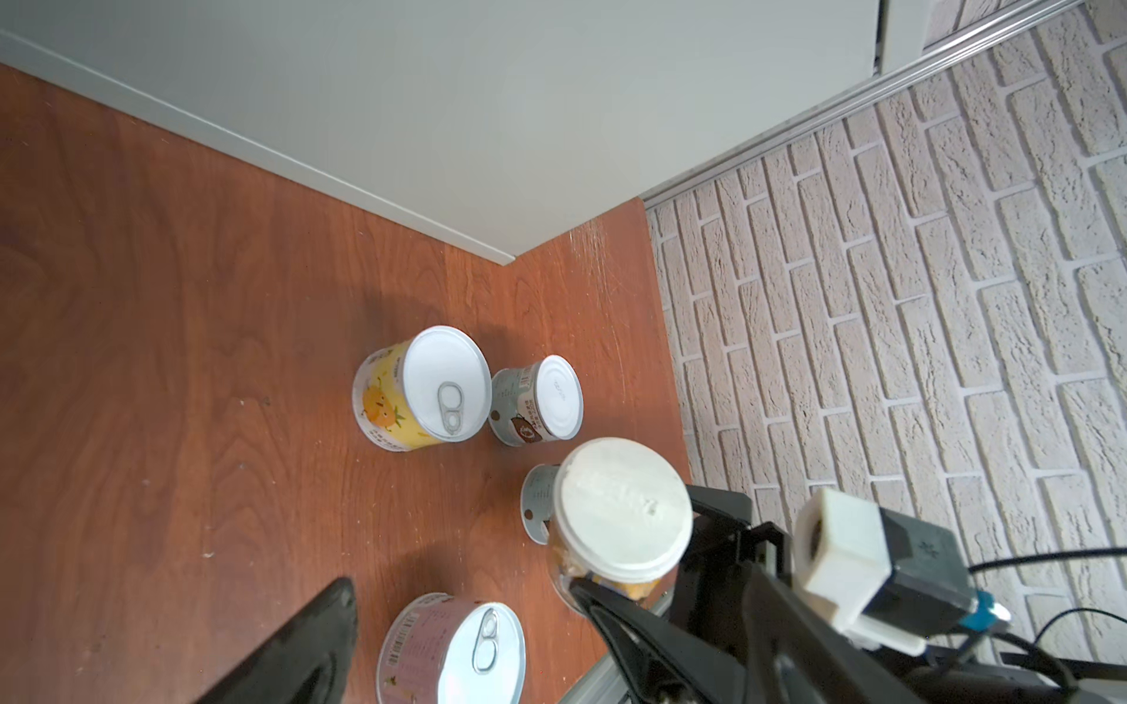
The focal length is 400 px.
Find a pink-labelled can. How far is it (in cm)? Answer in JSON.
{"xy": [452, 653], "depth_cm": 23.2}
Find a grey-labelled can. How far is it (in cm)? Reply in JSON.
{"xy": [537, 394], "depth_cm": 34.3}
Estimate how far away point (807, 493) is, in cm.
72.5
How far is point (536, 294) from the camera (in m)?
0.483
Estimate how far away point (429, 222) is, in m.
0.340
